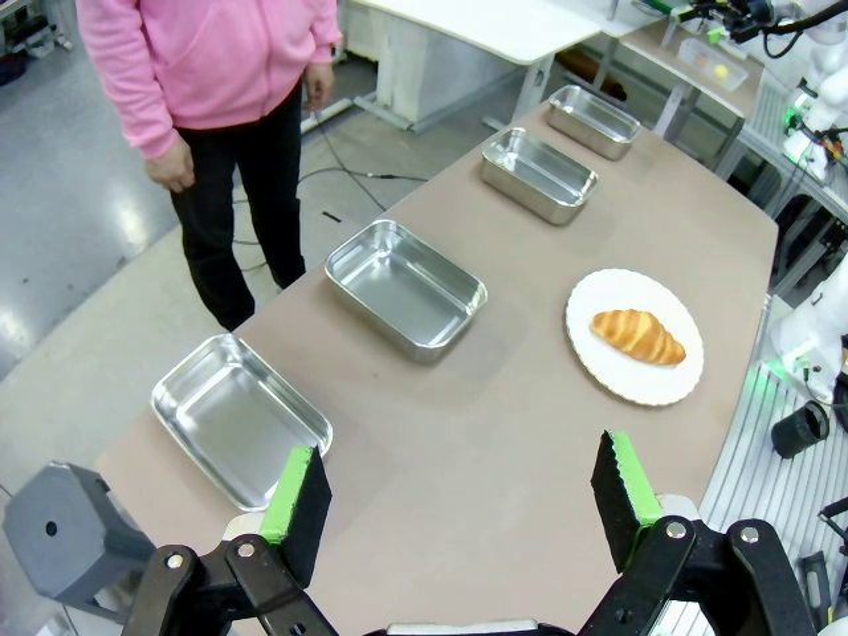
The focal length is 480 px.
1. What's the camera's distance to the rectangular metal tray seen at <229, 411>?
Approx. 51.7 centimeters.
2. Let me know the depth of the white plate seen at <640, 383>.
Approx. 59.9 centimeters.
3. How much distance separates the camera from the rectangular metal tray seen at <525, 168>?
Approx. 81.2 centimeters.
